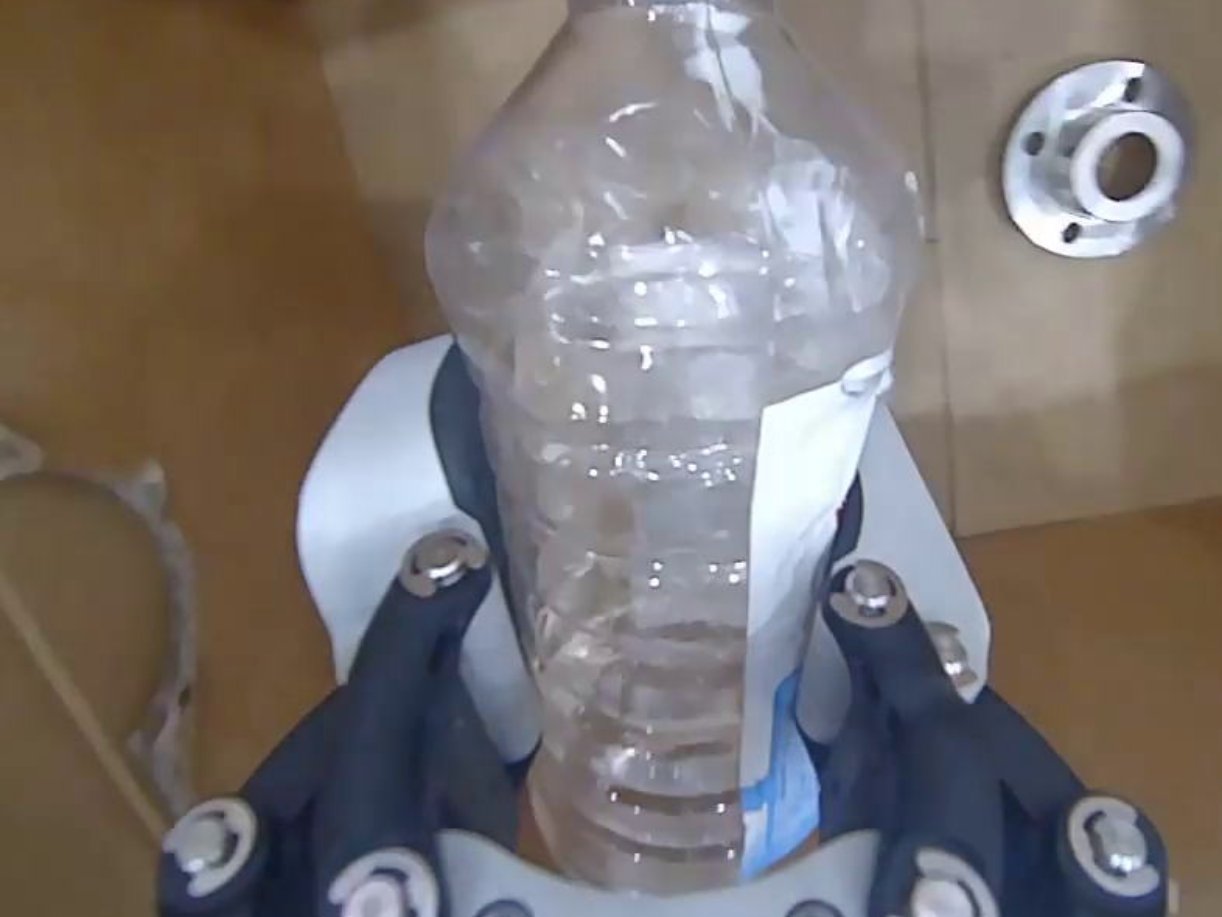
Q1. If a robot correctly reported which side of the round metal flange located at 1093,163 the bottle located at 672,254 is on, what did it report, right or left?
a: left
b: right
A1. a

Q2. If the right half of the photo were blacked out, could you still see the round metal flange?
a: no
b: yes
A2. a

